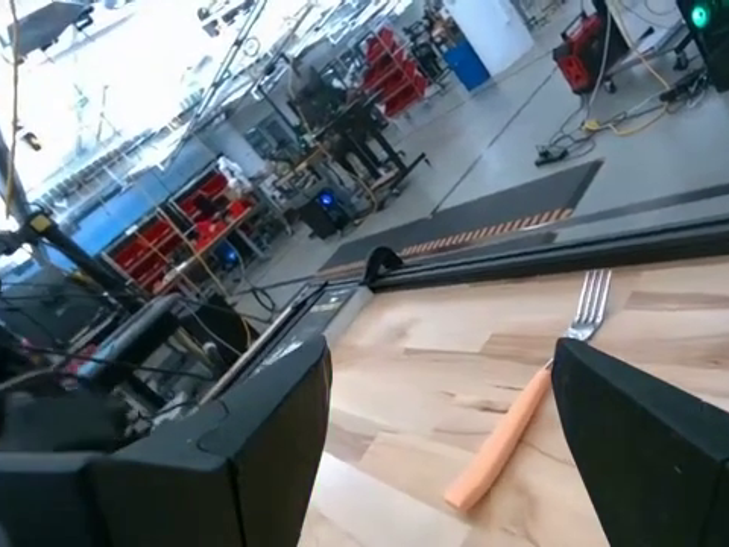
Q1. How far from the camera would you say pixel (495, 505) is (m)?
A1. 0.29

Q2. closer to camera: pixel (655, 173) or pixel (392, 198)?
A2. pixel (655, 173)

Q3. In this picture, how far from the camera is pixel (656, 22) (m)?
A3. 3.30

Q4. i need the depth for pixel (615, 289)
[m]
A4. 0.36

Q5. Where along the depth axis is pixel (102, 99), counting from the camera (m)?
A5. 4.72

